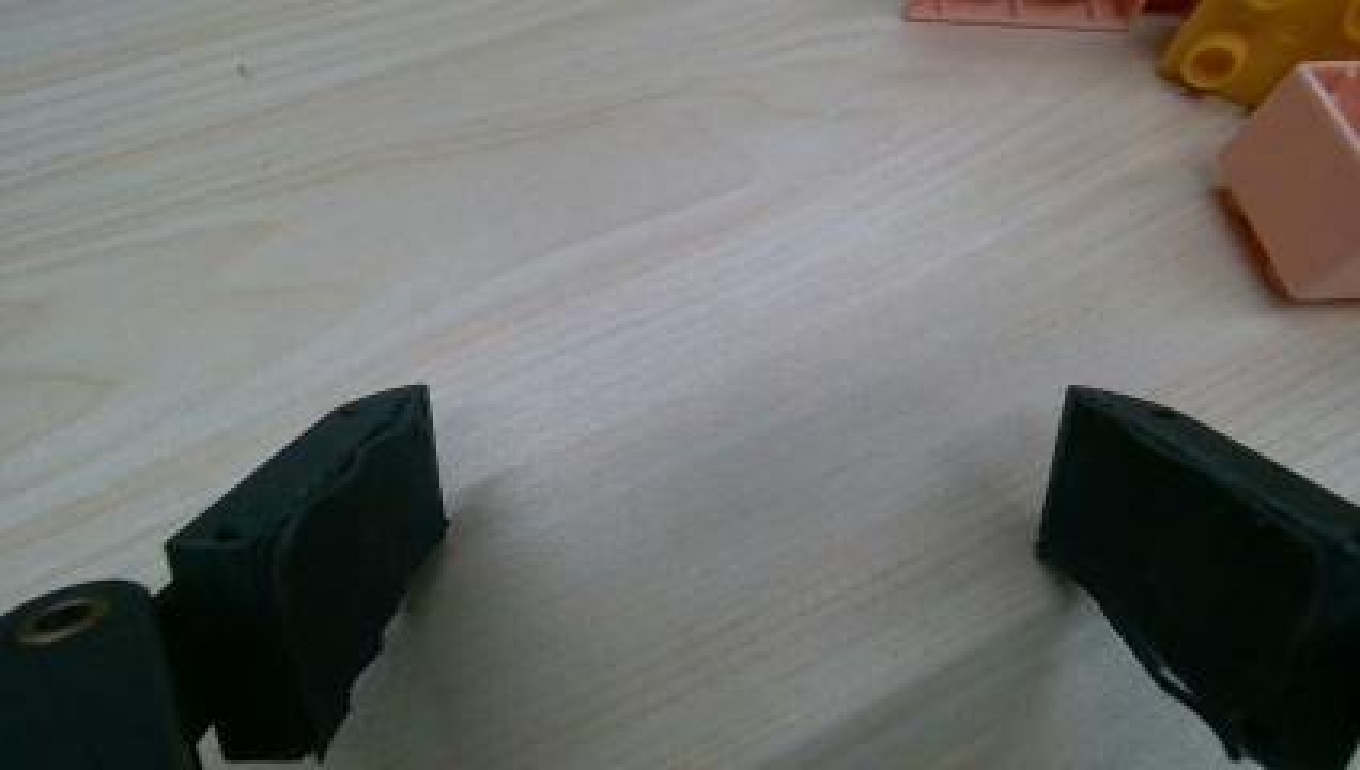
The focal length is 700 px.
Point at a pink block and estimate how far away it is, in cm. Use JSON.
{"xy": [1291, 155], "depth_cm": 11.0}
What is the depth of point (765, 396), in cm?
11.0
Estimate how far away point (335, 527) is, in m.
0.067
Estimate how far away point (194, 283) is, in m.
0.122
